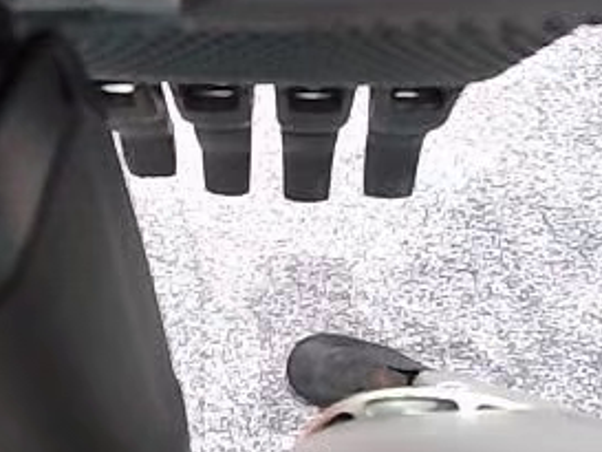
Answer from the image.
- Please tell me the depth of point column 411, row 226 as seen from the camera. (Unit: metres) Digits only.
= 0.608
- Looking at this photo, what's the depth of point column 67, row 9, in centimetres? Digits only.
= 6.1
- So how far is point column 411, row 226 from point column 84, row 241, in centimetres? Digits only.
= 55.8
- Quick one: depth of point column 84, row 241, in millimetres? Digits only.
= 63
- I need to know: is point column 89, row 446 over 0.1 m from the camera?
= no
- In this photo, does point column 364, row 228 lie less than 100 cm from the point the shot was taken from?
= yes
